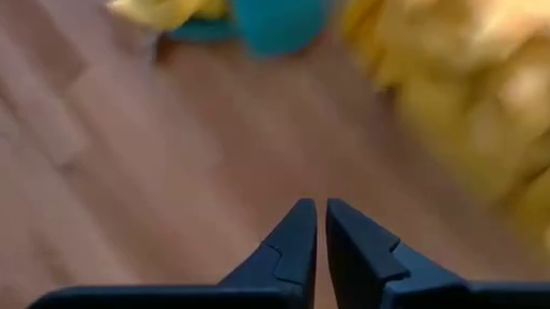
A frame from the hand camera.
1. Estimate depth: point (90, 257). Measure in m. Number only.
0.31
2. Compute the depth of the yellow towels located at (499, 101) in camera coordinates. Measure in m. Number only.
0.19
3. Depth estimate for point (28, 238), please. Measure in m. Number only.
0.31
